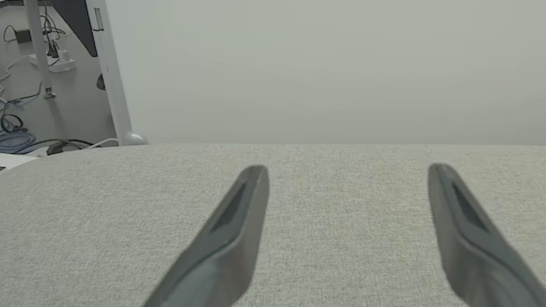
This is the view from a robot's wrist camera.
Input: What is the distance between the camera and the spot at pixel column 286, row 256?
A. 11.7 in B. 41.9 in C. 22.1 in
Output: A
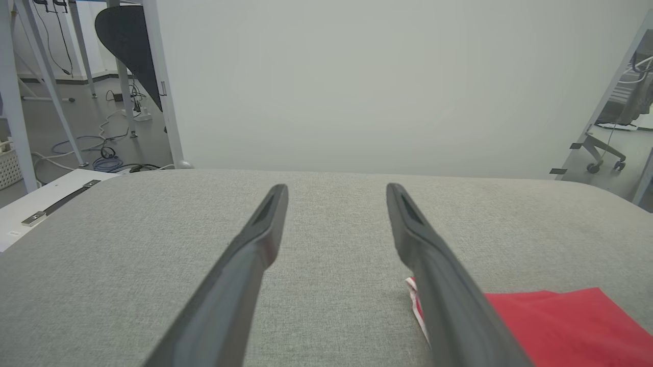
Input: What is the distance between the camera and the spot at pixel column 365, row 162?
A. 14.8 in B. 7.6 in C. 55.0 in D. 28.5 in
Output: D
